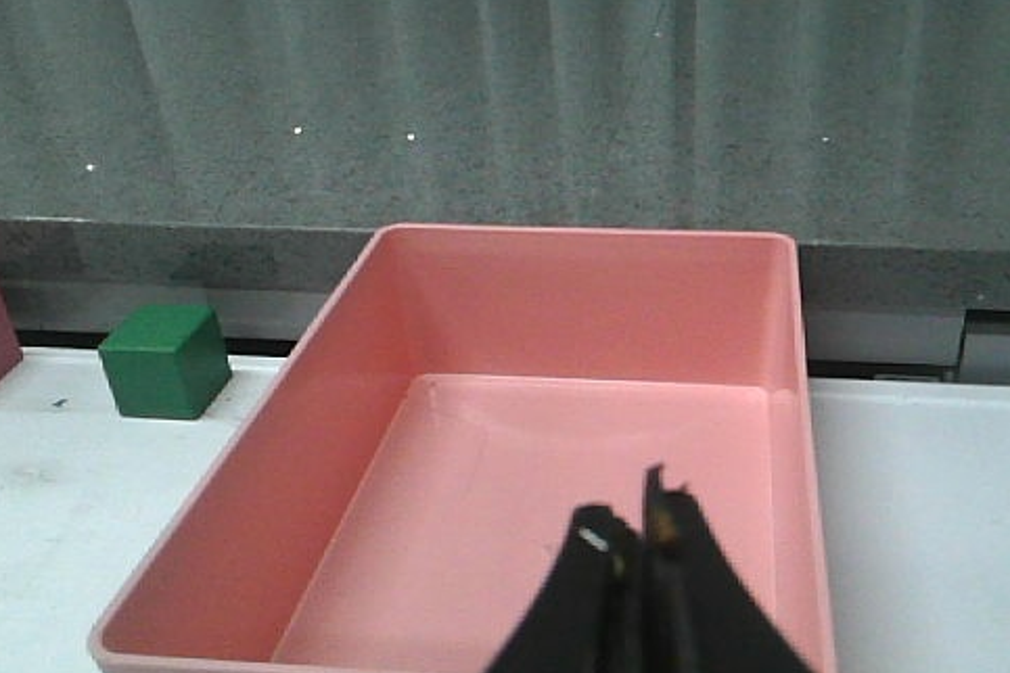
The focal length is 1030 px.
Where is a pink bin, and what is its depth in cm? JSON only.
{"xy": [492, 379], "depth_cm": 63.2}
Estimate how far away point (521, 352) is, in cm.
62.4
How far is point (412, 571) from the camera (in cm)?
49.3
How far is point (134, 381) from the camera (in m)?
0.60
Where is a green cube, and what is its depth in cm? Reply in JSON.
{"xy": [168, 368], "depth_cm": 59.2}
